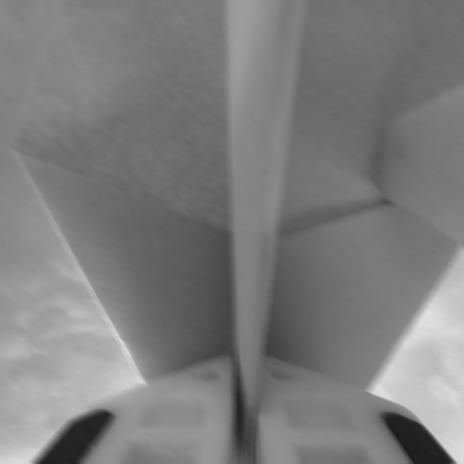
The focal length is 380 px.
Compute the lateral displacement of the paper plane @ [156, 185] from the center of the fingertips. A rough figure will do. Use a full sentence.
The lateral move that lines the hand up with the paper plane @ [156, 185] is 0.02 m to the left.

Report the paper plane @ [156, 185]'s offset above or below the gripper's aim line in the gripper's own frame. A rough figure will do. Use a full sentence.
On the wrist cam picture, the paper plane @ [156, 185] is away from where the fingers aim, vertically, by 0.04 m up.

